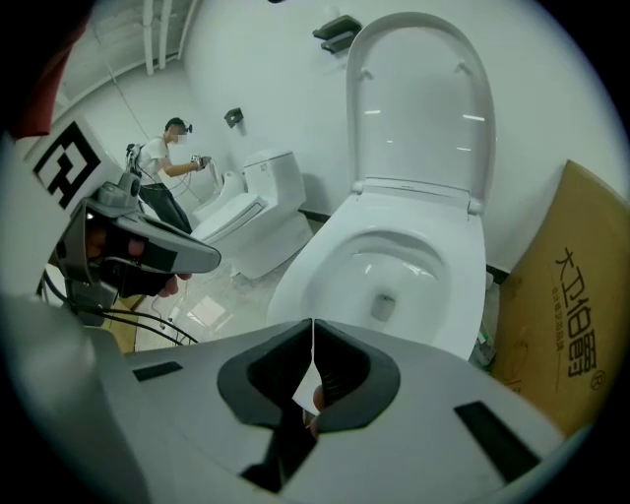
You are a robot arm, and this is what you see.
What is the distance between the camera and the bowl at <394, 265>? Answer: I'd estimate 16.0 inches.
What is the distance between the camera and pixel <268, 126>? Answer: I'd estimate 33.6 inches.
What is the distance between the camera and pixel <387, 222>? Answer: I'd estimate 12.7 inches.
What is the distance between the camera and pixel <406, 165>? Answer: I'd estimate 13.2 inches.
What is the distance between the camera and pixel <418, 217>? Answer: I'd estimate 11.9 inches.
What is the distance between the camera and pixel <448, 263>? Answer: I'd estimate 8.3 inches.
